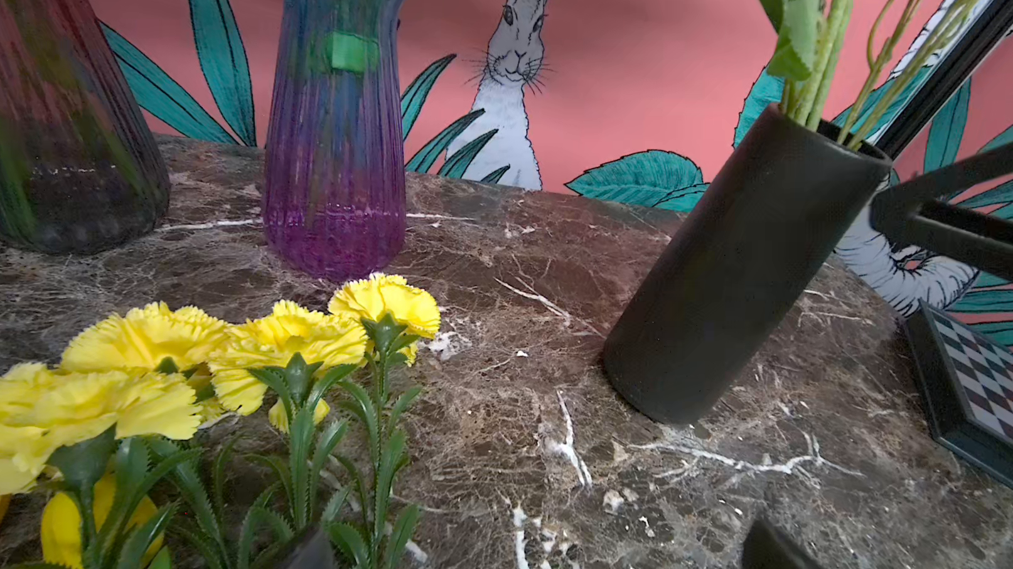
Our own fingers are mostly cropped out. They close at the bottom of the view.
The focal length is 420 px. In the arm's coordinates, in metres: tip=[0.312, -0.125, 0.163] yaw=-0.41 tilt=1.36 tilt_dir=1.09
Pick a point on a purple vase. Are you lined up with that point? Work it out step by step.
Purple vase: pixel (337, 176)
Where the gripper would land, going straight down: below the image
Offset right in the image: about -0.119 m
Offset up in the image: about 0.232 m
Image right, in the arm's axes = (cos(yaw), sin(yaw)) = (cos(-0.41), sin(-0.41)) = (0.917, -0.399)
Image up, in the arm's axes = (-sin(yaw), cos(yaw)) = (0.399, 0.917)
Move = offset right * image right + offset up * image up = -0.119 * (0.917, -0.399) + 0.232 * (0.399, 0.917) = (-0.017, 0.260) m
New position = tip + move = (0.312, -0.125) + (-0.017, 0.260) = (0.295, 0.135) m
Distance to move = sqrt((-0.017)^2 + 0.260^2) = 0.261 m
Lined up (within 0.02 m)? 0.261 >= 0.02, so no
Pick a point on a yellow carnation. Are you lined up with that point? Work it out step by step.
Yellow carnation: pixel (132, 340)
Where the gripper would land, going straight down: below the image
Offset right in the image: about -0.166 m
Offset up in the image: about 0.102 m
Image right, in the arm's axes = (cos(yaw), sin(yaw)) = (cos(-0.41), sin(-0.41)) = (0.917, -0.399)
Image up, in the arm's axes = (-sin(yaw), cos(yaw)) = (0.399, 0.917)
Move = offset right * image right + offset up * image up = -0.166 * (0.917, -0.399) + 0.102 * (0.399, 0.917) = (-0.112, 0.160) m
New position = tip + move = (0.312, -0.125) + (-0.112, 0.160) = (0.200, 0.035) m
Distance to move = sqrt((-0.112)^2 + 0.160^2) = 0.195 m
Lined up (within 0.02 m)? 0.195 >= 0.02, so no
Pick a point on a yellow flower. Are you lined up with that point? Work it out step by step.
Yellow flower: pixel (61, 515)
Where the gripper would land, going straight down: below the image
Offset right in the image: about -0.153 m
Offset up in the image: about 0.036 m
Image right, in the arm's axes = (cos(yaw), sin(yaw)) = (cos(-0.41), sin(-0.41)) = (0.917, -0.399)
Image up, in the arm's axes = (-sin(yaw), cos(yaw)) = (0.399, 0.917)
Move = offset right * image right + offset up * image up = -0.153 * (0.917, -0.399) + 0.036 * (0.399, 0.917) = (-0.126, 0.094) m
New position = tip + move = (0.312, -0.125) + (-0.126, 0.094) = (0.186, -0.031) m
Distance to move = sqrt((-0.126)^2 + 0.094^2) = 0.157 m
Lined up (within 0.02 m)? 0.157 >= 0.02, so no
